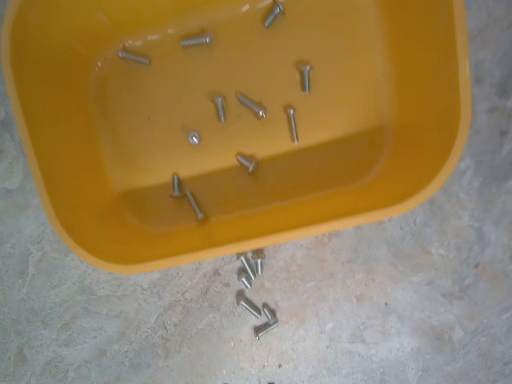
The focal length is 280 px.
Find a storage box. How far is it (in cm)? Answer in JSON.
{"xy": [63, 167], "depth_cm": 17.9}
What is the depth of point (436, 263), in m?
0.219
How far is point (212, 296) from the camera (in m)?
0.234
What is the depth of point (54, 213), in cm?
16.5
